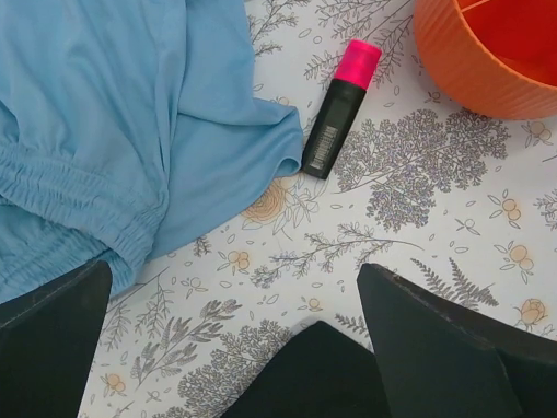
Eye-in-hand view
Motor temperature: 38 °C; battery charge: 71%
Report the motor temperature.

38 °C

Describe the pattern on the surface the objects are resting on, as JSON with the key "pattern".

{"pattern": "floral and leafy"}

Does the blue cloth seen at (x=61, y=96) lie on the left-hand or right-hand side of the gripper? Answer in a sentence.

The blue cloth seen at (x=61, y=96) lies to the gripper's left.

Give the along-axis distance from the fingertip plane to the blue cloth seen at (x=61, y=96). Answer in a sentence.

In the gripper's forward direction, the gap from the tips to the blue cloth seen at (x=61, y=96) measures 199 mm.

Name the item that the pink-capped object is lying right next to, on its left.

the blue cloth

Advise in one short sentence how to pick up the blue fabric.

Pinch a raised fold of the fabric and lift it gently.

